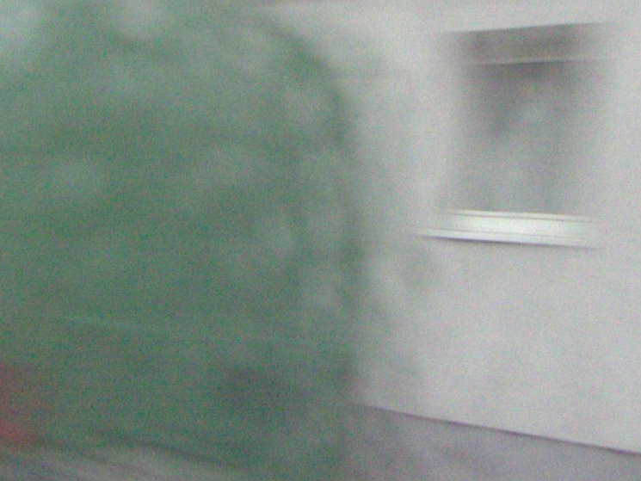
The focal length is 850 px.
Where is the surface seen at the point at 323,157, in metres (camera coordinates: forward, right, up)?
(2.84, 0.01, 0.26)

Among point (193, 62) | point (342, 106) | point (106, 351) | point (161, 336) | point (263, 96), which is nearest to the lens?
point (106, 351)

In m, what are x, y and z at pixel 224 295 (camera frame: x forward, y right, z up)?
(2.41, -0.27, -0.15)

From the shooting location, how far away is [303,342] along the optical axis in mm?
2698

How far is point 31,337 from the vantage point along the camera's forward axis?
73.0 inches

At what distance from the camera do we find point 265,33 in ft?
8.56

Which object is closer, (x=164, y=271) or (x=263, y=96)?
(x=164, y=271)

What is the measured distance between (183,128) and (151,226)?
1.02 feet

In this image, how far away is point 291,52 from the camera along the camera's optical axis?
8.90 ft

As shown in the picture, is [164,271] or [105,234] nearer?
[105,234]

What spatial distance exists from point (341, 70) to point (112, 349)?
1406 mm

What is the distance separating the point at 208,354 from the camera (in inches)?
89.4

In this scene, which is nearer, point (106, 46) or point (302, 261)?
point (106, 46)

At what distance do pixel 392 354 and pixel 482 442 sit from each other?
2266 millimetres

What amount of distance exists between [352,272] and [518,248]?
241 centimetres

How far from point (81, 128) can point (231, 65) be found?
1.91ft

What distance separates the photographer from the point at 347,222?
2938mm

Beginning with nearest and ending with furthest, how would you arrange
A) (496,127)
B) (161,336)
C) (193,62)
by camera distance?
(161,336), (193,62), (496,127)

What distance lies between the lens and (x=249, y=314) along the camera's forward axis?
2.46 m

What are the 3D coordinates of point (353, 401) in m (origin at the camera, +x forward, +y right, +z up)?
(2.94, 0.11, -0.54)

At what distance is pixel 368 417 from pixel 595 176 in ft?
8.30

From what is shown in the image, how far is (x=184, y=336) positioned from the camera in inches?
88.8

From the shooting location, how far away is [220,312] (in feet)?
7.71
